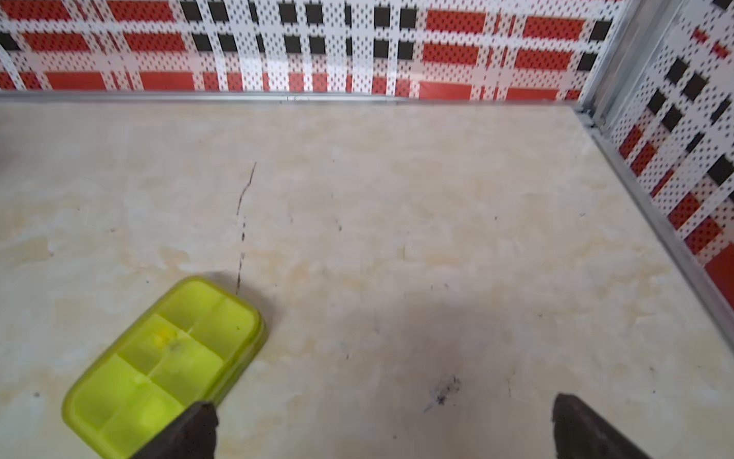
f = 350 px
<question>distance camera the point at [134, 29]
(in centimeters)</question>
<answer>I'd say 42.0 cm.</answer>
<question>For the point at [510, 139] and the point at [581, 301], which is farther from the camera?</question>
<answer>The point at [510, 139], by depth.</answer>
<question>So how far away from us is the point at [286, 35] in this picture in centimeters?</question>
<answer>Around 42.6 cm.</answer>
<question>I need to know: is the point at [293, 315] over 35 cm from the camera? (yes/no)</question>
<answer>no</answer>
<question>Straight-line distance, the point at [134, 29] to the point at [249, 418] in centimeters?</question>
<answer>It's about 44.1 cm.</answer>
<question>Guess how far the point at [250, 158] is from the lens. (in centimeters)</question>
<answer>Approximately 35.1 cm.</answer>
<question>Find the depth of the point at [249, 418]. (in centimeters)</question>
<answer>20.3 cm.</answer>
